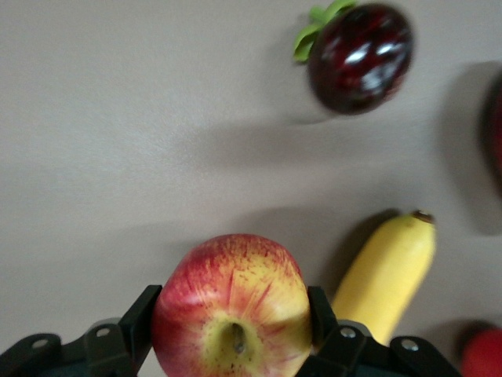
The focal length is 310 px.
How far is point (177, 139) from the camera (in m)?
0.215
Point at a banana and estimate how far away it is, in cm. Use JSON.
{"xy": [380, 283], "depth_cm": 19.6}
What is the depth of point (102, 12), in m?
0.202
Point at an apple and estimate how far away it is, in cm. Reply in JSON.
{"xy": [230, 316], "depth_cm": 12.1}
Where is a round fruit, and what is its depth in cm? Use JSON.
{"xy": [359, 58], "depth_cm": 16.1}
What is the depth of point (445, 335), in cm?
24.1
